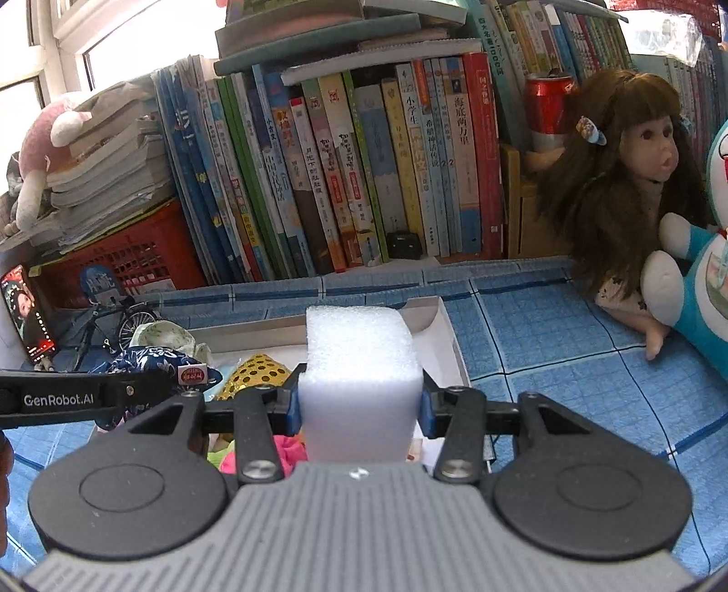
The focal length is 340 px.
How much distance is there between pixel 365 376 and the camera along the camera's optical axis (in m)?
0.109

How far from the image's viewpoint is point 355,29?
0.864 feet

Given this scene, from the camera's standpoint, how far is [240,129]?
32.1cm

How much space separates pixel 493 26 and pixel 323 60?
189 millimetres

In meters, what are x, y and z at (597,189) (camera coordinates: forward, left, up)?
(0.236, -0.209, 0.090)

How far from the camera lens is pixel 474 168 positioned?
344mm

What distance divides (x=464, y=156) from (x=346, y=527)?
1.205 ft

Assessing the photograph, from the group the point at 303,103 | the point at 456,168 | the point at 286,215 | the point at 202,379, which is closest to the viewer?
the point at 202,379

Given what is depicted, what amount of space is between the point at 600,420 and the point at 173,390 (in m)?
0.285

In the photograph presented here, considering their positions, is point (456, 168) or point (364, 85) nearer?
point (364, 85)

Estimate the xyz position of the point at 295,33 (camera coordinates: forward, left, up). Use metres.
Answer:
(0.272, 0.068, 0.267)

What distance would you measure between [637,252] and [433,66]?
0.874 ft

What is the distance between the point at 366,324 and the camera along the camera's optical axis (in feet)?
0.445

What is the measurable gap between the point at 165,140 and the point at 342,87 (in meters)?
0.203

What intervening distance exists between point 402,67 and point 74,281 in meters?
0.554

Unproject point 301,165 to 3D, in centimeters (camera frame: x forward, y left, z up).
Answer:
(35.3, 6.6, 13.9)

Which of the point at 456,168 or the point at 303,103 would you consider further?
the point at 456,168

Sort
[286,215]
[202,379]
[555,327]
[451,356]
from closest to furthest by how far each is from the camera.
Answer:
[202,379]
[451,356]
[555,327]
[286,215]

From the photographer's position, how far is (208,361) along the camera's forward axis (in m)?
0.288

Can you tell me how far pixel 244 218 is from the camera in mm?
369

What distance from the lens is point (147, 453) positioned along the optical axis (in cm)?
5.4

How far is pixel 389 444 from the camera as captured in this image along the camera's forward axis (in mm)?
119

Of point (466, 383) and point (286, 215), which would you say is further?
point (286, 215)
